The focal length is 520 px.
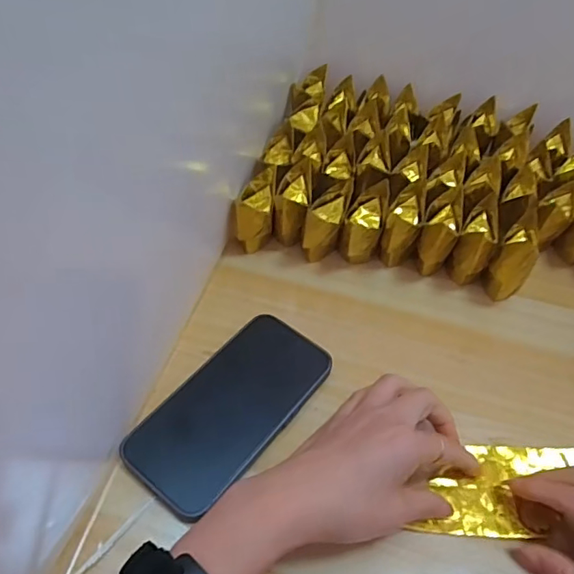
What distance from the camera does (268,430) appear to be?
33.8cm

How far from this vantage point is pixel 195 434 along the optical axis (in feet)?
1.092

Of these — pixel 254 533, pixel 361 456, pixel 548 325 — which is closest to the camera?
pixel 254 533

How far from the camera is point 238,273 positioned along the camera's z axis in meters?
0.444

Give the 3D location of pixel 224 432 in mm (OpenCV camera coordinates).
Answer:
(-41, 94, 335)

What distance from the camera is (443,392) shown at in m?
0.387

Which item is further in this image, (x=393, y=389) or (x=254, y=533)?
(x=393, y=389)

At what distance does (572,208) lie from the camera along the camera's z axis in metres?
0.463

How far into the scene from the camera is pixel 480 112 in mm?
538

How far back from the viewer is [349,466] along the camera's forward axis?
0.277 m

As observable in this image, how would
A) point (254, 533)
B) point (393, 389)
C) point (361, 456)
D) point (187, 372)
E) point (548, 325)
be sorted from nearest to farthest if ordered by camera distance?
1. point (254, 533)
2. point (361, 456)
3. point (393, 389)
4. point (187, 372)
5. point (548, 325)

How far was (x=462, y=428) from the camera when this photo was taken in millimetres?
368

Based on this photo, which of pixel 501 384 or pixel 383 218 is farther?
pixel 383 218

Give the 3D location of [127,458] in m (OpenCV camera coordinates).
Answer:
(-0.100, 0.108, 0.323)

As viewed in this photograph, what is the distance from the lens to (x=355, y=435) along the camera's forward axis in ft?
0.967

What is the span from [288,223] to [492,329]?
0.627ft

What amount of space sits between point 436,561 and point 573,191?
1.112 feet

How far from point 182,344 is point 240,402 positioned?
72mm

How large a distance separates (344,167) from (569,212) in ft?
0.677

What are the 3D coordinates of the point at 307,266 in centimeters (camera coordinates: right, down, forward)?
(1.8, -1.8, 45.7)

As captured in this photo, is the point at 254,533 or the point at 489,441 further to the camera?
the point at 489,441

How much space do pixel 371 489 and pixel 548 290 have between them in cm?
28.1
